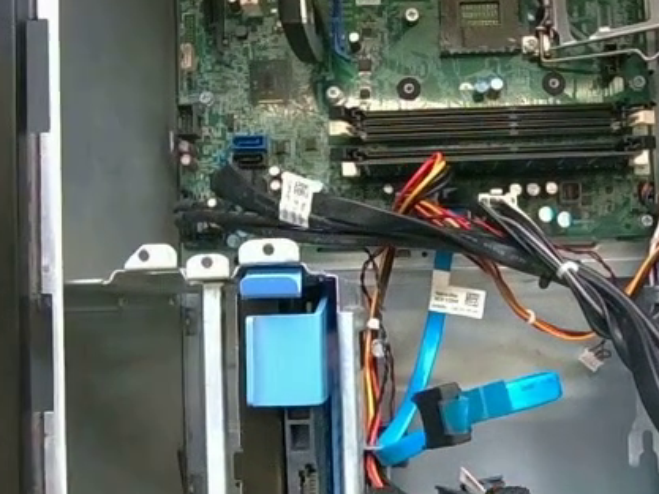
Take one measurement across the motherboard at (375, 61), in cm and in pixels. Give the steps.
Real size ~ 24.2 cm
Endpoints: (178, 59), (648, 66)
Apparent size = sqrt((648 - 178)**2 + (66 - 59)**2) = 470 px
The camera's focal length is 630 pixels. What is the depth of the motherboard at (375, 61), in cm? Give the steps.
Depth = focal length * real size / apparent size = 630 * 24.2 / 470 = 32.4 cm
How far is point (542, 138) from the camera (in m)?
0.315
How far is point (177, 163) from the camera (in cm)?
32.0
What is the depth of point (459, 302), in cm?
27.9
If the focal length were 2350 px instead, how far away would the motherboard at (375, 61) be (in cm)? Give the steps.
Depth = focal length * real size / apparent size = 2350 * 24.2 / 470 = 121.0 cm
